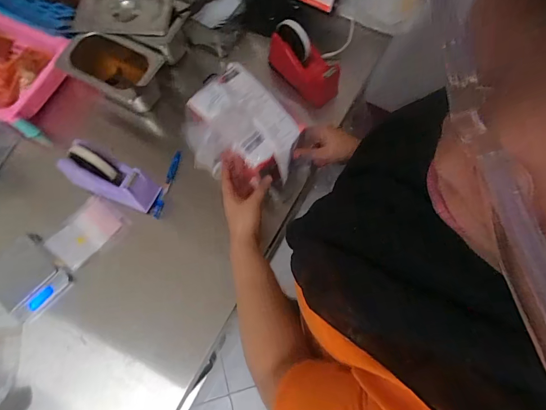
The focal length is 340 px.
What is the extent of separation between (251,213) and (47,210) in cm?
67.3

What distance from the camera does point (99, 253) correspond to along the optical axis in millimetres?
609

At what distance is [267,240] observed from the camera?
29.25 inches

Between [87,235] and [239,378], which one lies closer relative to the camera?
[87,235]

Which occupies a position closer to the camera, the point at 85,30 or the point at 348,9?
the point at 85,30

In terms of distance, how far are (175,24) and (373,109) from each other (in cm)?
85.7

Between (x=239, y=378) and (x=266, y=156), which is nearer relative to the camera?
(x=266, y=156)

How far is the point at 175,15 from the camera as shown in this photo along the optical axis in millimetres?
634

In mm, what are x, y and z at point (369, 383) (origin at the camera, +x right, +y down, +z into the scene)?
(57, 105, 199)

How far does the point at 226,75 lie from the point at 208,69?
251 millimetres

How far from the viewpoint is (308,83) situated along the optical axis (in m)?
0.674

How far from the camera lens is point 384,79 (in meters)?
1.192

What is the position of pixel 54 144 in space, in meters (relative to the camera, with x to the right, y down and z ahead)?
(-0.464, -0.128, 0.720)

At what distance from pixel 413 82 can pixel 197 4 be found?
817mm

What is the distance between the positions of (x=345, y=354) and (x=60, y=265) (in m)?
0.553

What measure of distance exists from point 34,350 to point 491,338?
670 mm

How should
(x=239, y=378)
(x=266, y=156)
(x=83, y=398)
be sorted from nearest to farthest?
(x=266, y=156) → (x=83, y=398) → (x=239, y=378)

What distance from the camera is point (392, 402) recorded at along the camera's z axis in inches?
7.18

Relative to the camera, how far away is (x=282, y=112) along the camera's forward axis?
0.552 metres

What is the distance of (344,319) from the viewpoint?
0.230 m

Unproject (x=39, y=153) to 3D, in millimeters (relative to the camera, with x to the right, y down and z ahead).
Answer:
(-488, -107, 708)

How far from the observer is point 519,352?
15.1 centimetres

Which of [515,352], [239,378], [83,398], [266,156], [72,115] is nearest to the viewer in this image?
[515,352]
